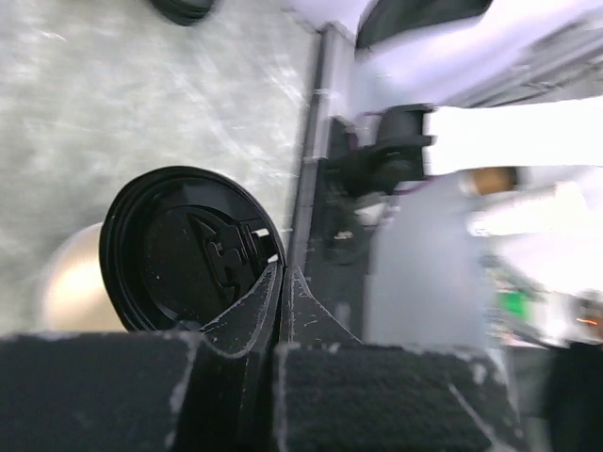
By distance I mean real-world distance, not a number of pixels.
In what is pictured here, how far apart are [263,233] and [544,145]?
335mm

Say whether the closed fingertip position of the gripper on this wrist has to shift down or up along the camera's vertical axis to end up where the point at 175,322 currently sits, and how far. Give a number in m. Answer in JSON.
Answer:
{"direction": "down", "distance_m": 0.027}

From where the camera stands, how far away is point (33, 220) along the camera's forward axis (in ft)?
0.912

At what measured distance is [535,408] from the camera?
2.738 feet

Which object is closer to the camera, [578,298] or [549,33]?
[549,33]

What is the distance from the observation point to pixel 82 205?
0.995ft

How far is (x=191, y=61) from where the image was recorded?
412mm

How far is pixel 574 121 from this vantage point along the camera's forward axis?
34.2 centimetres

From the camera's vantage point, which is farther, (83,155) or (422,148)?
(422,148)

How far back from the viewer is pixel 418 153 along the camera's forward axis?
1.318 feet

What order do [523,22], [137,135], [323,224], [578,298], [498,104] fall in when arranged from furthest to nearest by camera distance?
[578,298], [498,104], [523,22], [323,224], [137,135]

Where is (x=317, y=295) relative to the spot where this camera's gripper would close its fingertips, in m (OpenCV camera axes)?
(0.027, 0.064, 0.301)

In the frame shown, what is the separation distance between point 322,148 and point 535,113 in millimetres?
257

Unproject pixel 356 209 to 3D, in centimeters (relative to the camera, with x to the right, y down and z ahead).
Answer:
(8.0, -2.7, 52.7)

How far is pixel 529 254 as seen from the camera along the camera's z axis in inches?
33.36

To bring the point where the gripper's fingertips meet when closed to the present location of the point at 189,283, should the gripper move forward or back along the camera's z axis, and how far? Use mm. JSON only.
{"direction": "forward", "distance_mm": 21}

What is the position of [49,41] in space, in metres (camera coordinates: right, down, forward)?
(-0.217, -0.161, 0.316)

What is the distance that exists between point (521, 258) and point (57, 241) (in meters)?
0.920

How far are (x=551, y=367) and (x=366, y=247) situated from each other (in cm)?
73.3

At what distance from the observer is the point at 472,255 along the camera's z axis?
2.542 ft

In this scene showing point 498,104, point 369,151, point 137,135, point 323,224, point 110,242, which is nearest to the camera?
point 110,242

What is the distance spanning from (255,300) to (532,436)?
3.171 ft

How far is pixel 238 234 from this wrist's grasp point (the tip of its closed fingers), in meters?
0.029

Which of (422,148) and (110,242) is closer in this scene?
(110,242)

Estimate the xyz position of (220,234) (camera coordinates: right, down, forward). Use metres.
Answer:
(-0.035, 0.003, 0.165)

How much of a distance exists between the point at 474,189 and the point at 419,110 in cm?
48.3

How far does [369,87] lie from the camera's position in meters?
0.655
